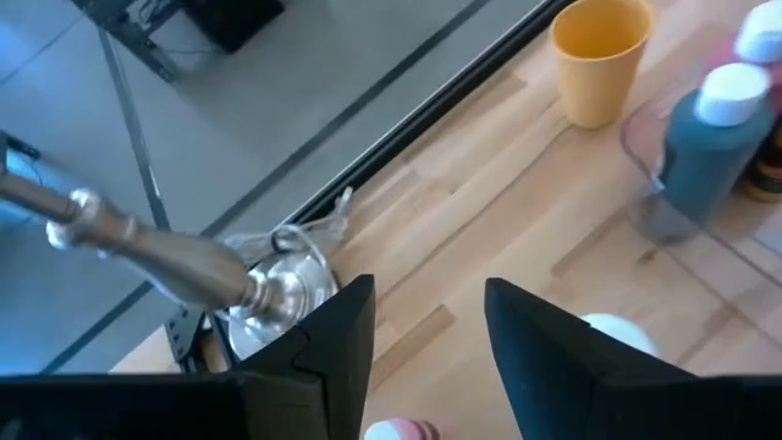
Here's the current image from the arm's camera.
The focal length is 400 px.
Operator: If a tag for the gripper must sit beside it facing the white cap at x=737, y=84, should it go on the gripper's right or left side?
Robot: right
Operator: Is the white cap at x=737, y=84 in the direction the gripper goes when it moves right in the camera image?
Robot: yes
